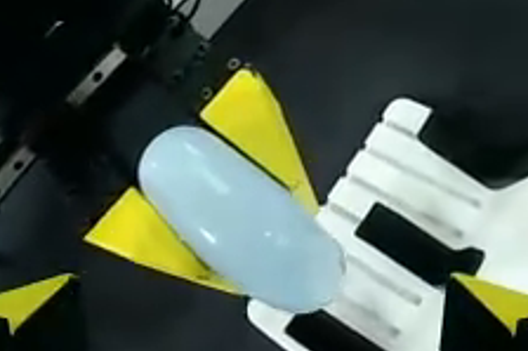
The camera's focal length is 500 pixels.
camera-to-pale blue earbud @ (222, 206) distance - 4 inches
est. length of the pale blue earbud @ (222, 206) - 2 inches
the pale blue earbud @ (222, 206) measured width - 1 inch
